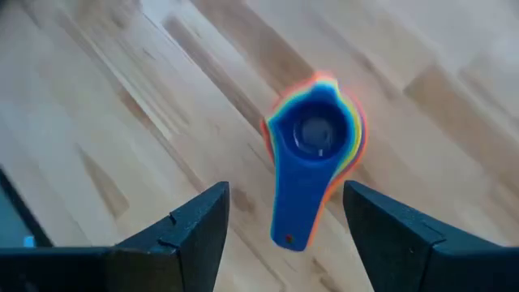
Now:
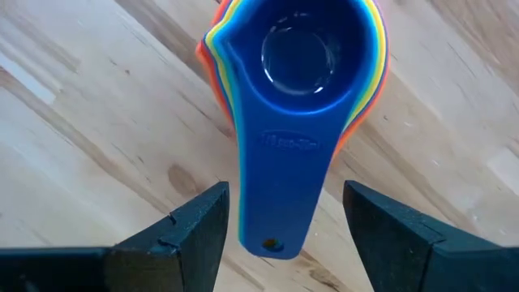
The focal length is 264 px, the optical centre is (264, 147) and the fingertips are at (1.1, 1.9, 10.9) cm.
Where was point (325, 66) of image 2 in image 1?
[327, 140]
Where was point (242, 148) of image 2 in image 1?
[278, 179]
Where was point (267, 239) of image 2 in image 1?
[287, 236]
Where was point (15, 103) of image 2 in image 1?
[150, 137]
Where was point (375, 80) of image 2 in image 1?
[354, 150]
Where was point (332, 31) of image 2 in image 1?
[331, 122]
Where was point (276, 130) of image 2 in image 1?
[296, 170]
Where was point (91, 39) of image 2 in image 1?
[200, 106]
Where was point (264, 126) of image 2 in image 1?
[290, 168]
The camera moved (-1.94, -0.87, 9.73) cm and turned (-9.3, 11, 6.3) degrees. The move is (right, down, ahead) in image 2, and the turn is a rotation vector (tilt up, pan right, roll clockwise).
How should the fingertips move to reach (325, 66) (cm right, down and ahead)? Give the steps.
Match in image 1: (327, 140)
Lens distortion: small
Corrected for the turn = (327, 140) rotated by (9.3, -11, -6.3) degrees = (272, 93)
Disparity in x = 272 − 325 = -53 px
Pixels from centre = 272 − 264 = 8 px
Depth = (focal length × move right − pixels from centre × move ahead) / disparity = (264 × (-1.94) − 8 × 9.73) / (-53) = (-512.16 − 77.84) / (-53) = -590 / (-53) = 11.1 cm
Right of the camera = (x − centre x) × depth / focal length = (325 − 264) × 11.1 / 264 = 2.6 cm
Down from the camera = (y − centre y) × depth / focal length = (66 − 147) × 11.1 / 264 = -3.4 cm
Offset = (right, down, depth) − fingertips = (2.6, -3.4, 11.1) − (1.1, 1.9, 10.9) = (1.5, -5.3, 0.2) cm
Between the fingers? no
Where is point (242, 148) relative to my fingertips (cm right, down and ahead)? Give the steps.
Match in image 1: (278, 179)
Lens distortion: small
Corrected for the turn = (278, 179) rotated by (9.3, -11, -6.3) degrees = (228, 137)
Disparity in x = 228 − 242 = -14 px
Pixels from centre = 228 − 264 = -36 px
Depth = (focal length × move right − pixels from centre × move ahead) / disparity = (264 × (-1.94) − (-36) × 9.73) / (-14) = (-512.16 − (-350.28)) / (-14) = -161.88 / (-14) = 11.6 cm
Right of the camera = (x − centre x) × depth / focal length = (242 − 264) × 11.6 / 264 = -1.0 cm
Down from the camera = (y − centre y) × depth / focal length = (148 − 147) × 11.6 / 264 = 0.0 cm
Offset = (right, down, depth) − fingertips = (-1.0, 0.0, 11.6) − (1.1, 1.9, 10.9) = (-2.1, -1.9, 0.7) cm
Between the fingers? maybe
